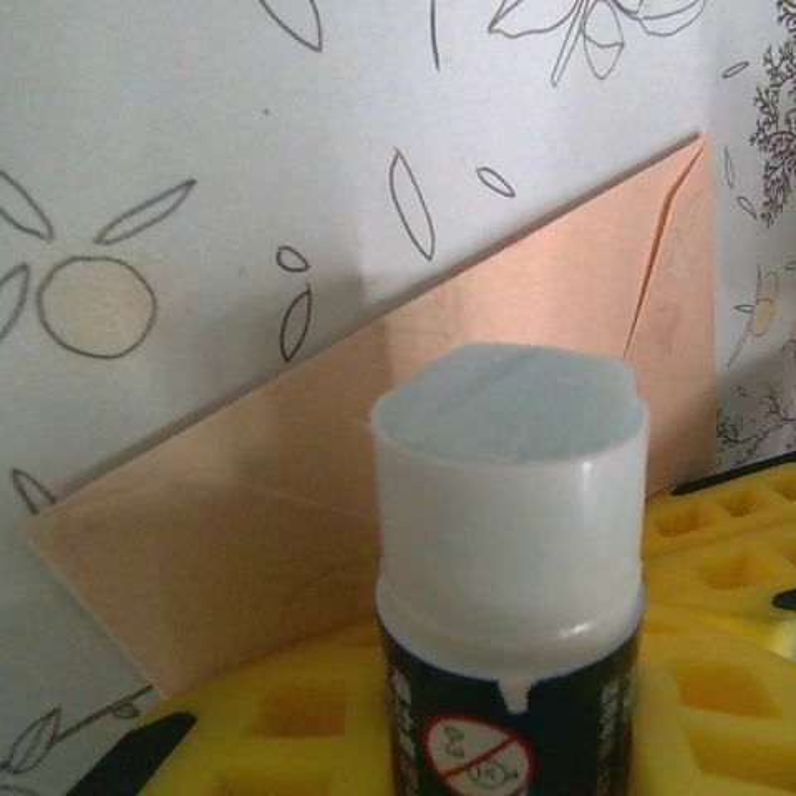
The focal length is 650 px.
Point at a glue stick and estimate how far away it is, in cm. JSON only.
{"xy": [511, 448], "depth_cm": 4.7}
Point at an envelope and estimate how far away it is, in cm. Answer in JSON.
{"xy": [223, 548], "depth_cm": 7.0}
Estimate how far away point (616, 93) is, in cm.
9.5
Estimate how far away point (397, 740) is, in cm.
6.2
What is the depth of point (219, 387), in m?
0.066
